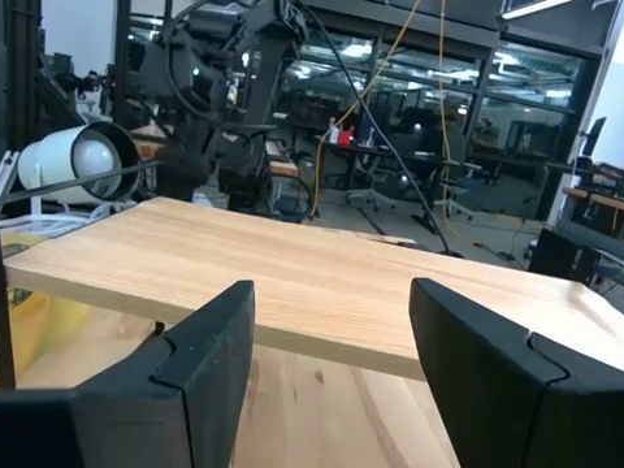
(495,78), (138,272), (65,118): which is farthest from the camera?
(495,78)

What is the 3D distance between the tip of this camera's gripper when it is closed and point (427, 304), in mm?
22

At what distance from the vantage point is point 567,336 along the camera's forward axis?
0.899 ft

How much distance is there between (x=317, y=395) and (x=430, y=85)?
14.111 ft

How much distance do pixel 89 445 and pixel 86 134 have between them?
2.050 ft

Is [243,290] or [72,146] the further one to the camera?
[72,146]

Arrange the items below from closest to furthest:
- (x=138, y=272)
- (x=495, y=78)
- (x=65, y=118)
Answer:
(x=138, y=272), (x=65, y=118), (x=495, y=78)

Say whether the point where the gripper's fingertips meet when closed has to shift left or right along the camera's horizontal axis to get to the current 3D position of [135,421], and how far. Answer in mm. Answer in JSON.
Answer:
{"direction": "left", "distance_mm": 26}

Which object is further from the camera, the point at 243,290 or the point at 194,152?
the point at 194,152

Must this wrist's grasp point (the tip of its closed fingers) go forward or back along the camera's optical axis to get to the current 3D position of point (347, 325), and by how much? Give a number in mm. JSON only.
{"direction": "forward", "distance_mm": 123}

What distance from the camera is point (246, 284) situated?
10.2cm

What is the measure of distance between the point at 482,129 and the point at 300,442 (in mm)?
4525

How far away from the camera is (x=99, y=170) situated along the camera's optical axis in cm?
56.6

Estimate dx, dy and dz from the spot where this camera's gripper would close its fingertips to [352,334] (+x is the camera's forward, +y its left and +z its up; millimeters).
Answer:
(114, -14, -34)

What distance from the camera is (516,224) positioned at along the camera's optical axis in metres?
4.45

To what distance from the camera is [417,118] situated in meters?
4.32

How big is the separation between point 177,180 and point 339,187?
12.835 feet

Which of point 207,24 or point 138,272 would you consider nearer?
point 138,272

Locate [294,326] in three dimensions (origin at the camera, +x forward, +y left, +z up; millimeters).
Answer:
(220, 9, -48)

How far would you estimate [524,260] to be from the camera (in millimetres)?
3571

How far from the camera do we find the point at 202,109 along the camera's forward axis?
515mm

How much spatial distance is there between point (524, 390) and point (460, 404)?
2.2 centimetres

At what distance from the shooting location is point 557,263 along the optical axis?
10.200 feet

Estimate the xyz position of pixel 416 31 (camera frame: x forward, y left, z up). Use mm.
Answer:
(4081, -1001, 1943)

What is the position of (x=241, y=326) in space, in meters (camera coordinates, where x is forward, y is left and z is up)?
(0.087, 0.015, -0.019)

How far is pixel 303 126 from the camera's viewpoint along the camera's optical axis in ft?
13.73

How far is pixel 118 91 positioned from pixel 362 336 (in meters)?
2.36
